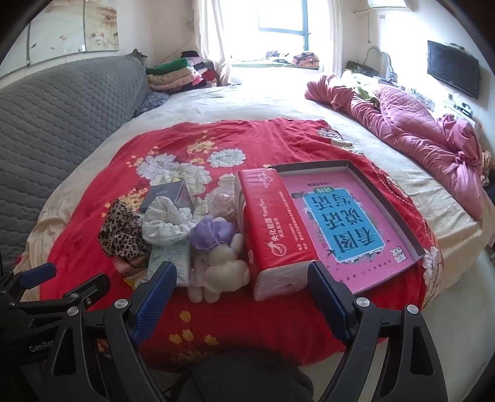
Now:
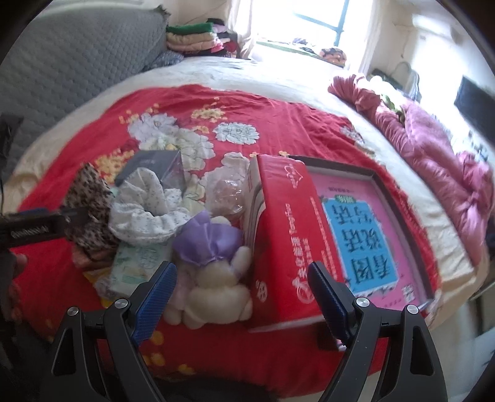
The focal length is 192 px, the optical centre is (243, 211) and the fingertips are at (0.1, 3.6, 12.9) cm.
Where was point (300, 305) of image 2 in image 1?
[275, 257]
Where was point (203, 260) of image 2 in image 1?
[210, 245]
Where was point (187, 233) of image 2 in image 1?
[198, 231]
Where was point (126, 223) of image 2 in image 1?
[156, 232]
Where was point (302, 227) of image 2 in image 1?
[273, 211]
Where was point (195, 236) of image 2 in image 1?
[203, 231]
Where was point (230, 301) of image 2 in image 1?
[233, 271]
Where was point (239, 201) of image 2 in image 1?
[231, 206]
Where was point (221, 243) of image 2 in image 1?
[221, 233]
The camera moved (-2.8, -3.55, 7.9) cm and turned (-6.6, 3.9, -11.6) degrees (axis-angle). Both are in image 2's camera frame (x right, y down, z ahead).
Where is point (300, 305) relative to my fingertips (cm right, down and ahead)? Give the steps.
Match in image 1: (275, 257)
Lens distortion: too large to triangulate
Depth ~ 11.9 cm
Right of the camera ~ 4.0 cm
Down from the camera ~ 6.6 cm
Offset = (right, down, depth) - fingertips = (4.0, 6.6, 11.9) - (0.1, 3.6, 12.9) = (3.9, 3.0, -1.0) cm
Between the fingers? no
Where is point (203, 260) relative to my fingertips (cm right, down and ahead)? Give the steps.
Match in image 1: (210, 245)
Lens distortion: small
Corrected for the turn = (210, 245) rotated by (6.6, -3.9, 11.6) degrees = (193, 214)
Disparity in y = 214 - 260 = -46 px
Pixels from centre = 214 - 211 = 3 px
Depth = (focal length * move down - pixels from centre * move ahead) / disparity = (192 * (-3.55) - 3 * 7.9) / (-46) = (-681.6 - 23.7) / (-46) = -705.3 / (-46) = 15.3 cm
Right of the camera = (x - centre x) * depth / focal length = (203 - 243) * 15.3 / 192 = -3.2 cm
Down from the camera = (y - centre y) * depth / focal length = (260 - 211) * 15.3 / 192 = 3.9 cm
Offset = (right, down, depth) - fingertips = (-3.2, 3.9, 15.3) - (0.1, 3.6, 12.9) = (-3.3, 0.3, 2.4) cm
Between the fingers? no
